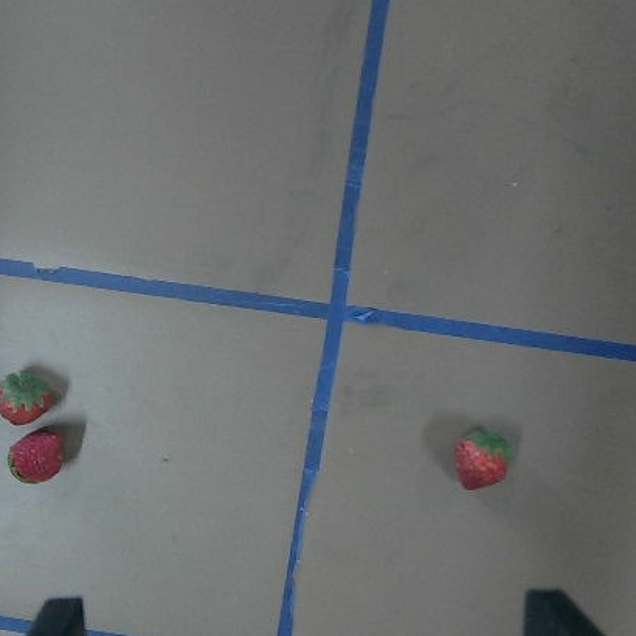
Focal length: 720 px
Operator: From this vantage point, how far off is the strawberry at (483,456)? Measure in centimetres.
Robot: Approx. 42.3 centimetres
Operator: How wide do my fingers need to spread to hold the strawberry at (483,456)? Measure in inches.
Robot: Approx. 1.3 inches
